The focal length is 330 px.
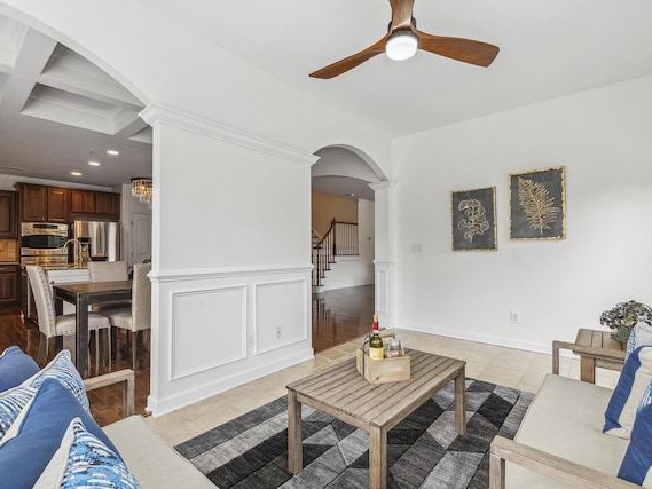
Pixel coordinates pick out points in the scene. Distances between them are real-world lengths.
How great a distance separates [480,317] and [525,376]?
45.6 inches

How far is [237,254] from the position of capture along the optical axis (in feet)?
9.36

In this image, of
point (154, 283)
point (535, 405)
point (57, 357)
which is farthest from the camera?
point (154, 283)

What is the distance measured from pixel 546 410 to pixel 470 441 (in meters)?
0.64

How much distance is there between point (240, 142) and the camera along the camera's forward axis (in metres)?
2.86

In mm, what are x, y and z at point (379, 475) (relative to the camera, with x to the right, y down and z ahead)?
(218, 947, 1373)

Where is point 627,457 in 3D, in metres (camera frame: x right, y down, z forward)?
(0.82, 0.58, 0.94)

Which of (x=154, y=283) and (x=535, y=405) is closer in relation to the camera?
(x=535, y=405)

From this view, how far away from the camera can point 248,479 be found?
5.42 ft

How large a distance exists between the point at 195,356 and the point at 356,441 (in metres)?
1.35

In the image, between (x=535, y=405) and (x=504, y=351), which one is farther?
(x=504, y=351)

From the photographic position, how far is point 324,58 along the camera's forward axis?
289cm

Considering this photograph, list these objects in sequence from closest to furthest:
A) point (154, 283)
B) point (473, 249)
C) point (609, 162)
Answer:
point (154, 283), point (609, 162), point (473, 249)

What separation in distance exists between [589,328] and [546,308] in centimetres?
40

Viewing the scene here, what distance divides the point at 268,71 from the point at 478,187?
110 inches

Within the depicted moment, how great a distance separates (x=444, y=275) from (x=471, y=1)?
3077mm

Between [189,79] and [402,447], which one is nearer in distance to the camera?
[402,447]

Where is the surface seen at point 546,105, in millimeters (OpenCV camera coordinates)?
(2414, -1525, 3750)

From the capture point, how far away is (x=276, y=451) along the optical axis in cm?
188

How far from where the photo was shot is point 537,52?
2.82 m

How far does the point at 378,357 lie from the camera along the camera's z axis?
180 centimetres

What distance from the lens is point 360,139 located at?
4269 millimetres

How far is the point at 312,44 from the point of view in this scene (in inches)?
105
